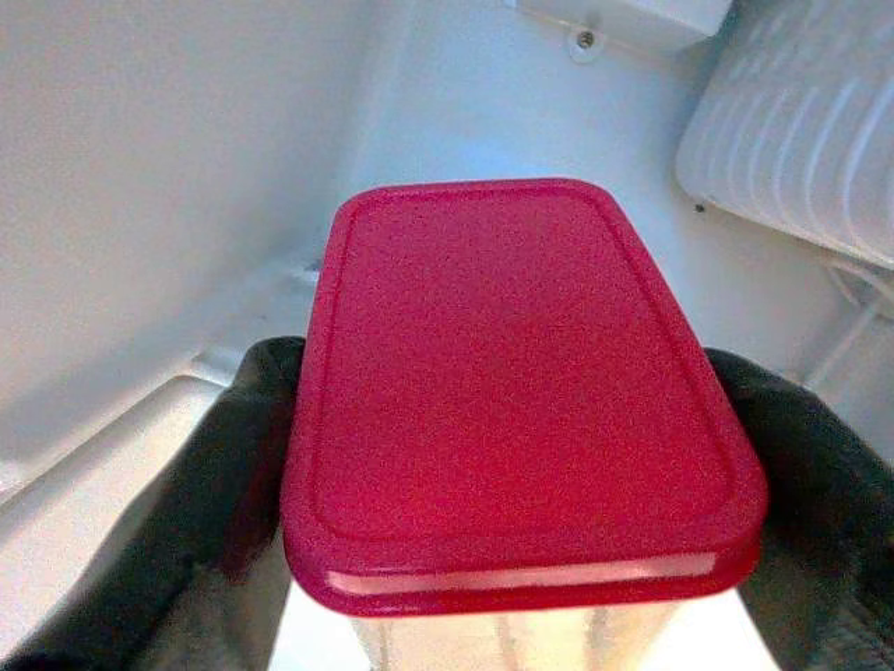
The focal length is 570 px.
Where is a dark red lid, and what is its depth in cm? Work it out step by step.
Pixel: (518, 383)
Edge pixels: (296, 409), (720, 386)
Size in pixels = √((720 - 296)² + (409 - 386)²) = 425 px
True size ≈ 5.5 cm
Distance = focal length · true size / size in pixels = 570 · 5.5 / 425 = 7.4 cm
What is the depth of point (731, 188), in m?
0.217
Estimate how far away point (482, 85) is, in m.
0.279
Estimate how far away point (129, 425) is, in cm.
14.7
